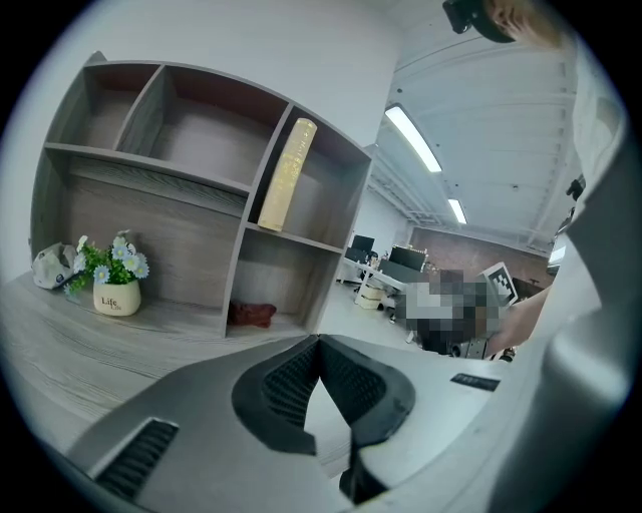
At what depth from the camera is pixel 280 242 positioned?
44.8 centimetres

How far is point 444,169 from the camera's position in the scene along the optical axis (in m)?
2.020

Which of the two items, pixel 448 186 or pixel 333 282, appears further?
pixel 448 186

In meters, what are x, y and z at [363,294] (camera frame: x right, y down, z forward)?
(0.815, 0.737, 2.829)

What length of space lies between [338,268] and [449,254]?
16.356 feet

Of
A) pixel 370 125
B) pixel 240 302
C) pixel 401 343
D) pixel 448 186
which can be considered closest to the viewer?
pixel 240 302

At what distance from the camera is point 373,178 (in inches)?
133.43

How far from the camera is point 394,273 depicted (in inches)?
92.70

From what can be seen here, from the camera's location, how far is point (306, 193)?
1.468 ft

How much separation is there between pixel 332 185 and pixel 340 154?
0.348 ft

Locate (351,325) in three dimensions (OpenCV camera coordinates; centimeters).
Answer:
(43.3, 99.8, 205.1)

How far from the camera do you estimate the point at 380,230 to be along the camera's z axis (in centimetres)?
404.5

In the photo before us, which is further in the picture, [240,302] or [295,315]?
[295,315]

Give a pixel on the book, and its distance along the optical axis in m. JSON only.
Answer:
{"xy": [285, 173], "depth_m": 0.248}

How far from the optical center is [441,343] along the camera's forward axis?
0.173 metres

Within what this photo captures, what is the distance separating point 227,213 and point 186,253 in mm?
156

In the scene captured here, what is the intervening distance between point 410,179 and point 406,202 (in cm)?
121.1

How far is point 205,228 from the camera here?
334 mm
